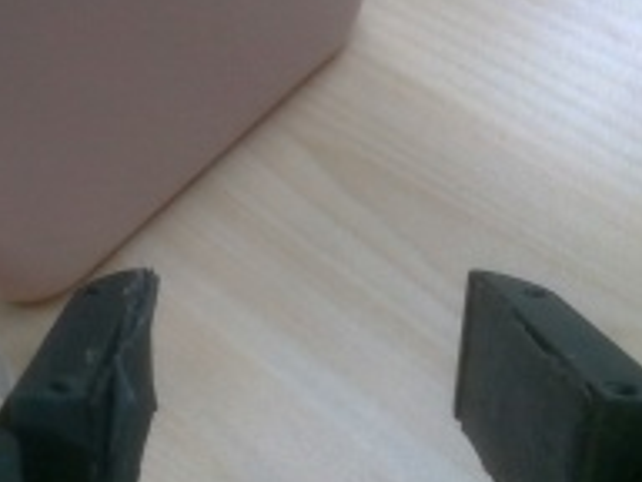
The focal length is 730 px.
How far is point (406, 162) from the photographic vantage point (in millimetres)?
212

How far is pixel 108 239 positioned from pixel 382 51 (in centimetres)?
10.9

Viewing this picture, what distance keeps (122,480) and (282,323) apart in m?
0.10

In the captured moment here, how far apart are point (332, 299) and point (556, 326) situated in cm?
10.2

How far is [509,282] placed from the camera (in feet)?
0.32

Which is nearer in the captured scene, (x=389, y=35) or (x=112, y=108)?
(x=112, y=108)

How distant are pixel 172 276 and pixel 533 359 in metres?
0.12

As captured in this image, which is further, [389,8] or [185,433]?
[389,8]

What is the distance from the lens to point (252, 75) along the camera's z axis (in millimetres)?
192

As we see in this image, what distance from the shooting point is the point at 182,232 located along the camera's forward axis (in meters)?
0.19

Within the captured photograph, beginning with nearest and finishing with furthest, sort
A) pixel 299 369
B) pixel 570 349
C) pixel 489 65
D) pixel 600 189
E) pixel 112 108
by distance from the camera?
pixel 570 349 → pixel 112 108 → pixel 299 369 → pixel 600 189 → pixel 489 65

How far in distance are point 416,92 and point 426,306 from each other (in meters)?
0.07

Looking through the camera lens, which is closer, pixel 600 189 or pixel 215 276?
pixel 215 276

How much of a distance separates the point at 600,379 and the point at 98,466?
5.1 centimetres

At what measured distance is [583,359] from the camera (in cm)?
8.0

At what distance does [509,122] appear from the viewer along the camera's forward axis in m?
0.22

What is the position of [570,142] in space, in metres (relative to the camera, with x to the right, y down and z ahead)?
(0.071, -0.028, 0.220)

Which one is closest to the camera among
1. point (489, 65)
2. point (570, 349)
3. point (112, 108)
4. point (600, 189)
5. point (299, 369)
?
point (570, 349)

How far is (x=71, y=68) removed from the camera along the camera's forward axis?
0.14 metres

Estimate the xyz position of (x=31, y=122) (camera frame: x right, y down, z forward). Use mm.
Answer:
(-56, -23, 137)

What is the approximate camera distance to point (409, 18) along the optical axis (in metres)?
0.24

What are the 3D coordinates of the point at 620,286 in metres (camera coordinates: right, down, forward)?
(0.076, 0.012, 0.195)

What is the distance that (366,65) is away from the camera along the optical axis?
0.23 metres
